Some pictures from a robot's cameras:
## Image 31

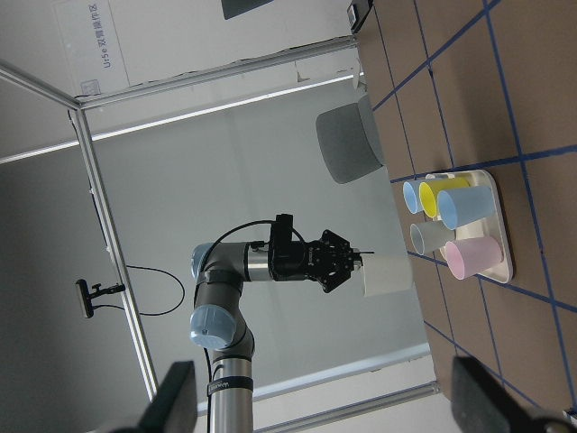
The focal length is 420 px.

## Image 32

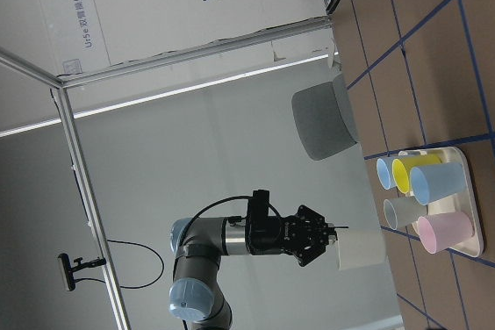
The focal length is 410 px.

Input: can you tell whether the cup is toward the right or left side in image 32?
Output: right
